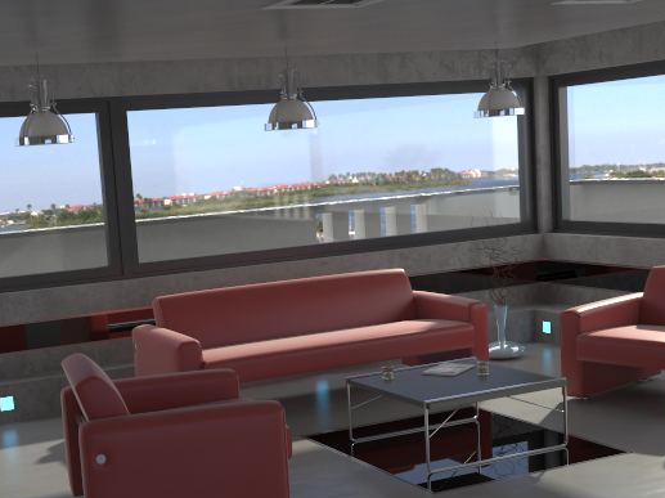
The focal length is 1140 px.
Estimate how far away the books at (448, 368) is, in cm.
752.6
